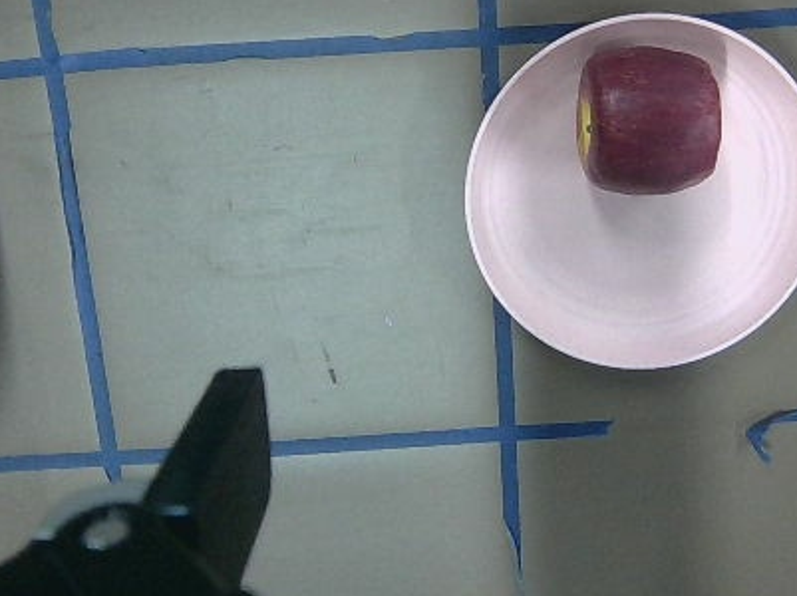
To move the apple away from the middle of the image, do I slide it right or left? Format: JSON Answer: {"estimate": "right"}
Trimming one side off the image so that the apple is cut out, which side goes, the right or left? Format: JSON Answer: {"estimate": "right"}
